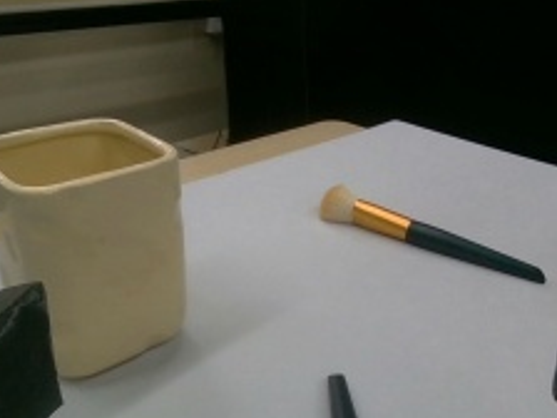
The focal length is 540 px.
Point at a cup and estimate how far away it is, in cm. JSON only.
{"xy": [90, 250], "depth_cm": 24.0}
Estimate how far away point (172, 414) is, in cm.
26.0
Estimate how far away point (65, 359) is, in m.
0.264
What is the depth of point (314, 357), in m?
0.298
